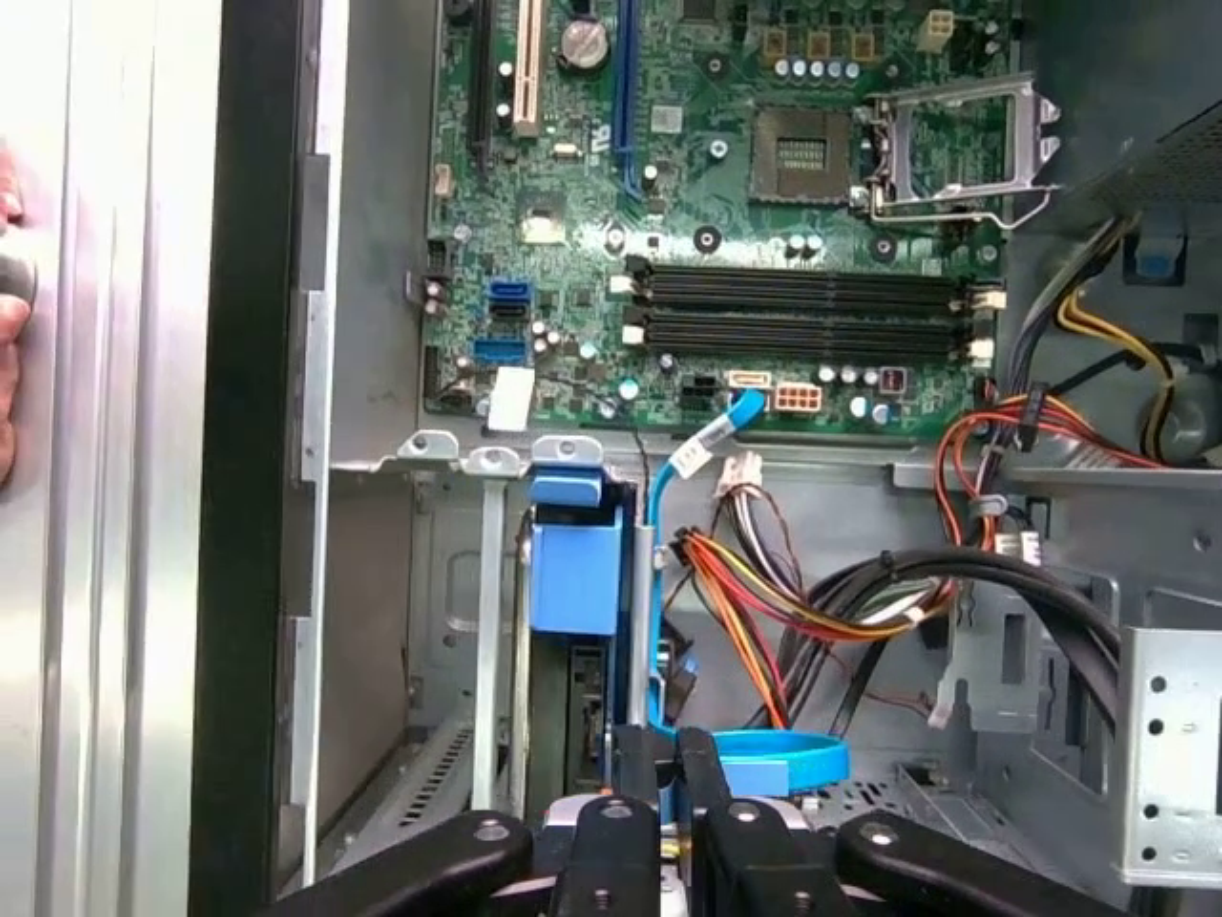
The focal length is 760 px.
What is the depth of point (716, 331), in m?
0.320
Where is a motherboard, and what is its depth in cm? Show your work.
Location: (659, 234)
Opposite edges: (429, 202), (1000, 222)
Apparent span = √((1000 - 429)² + (222 - 202)²) = 571 px
Physical span ≈ 24.5 cm
Depth = focal length × physical span / apparent span = 760 × 24.5 / 571 = 32.6 cm
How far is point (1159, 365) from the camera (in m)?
0.269
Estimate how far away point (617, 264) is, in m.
0.326
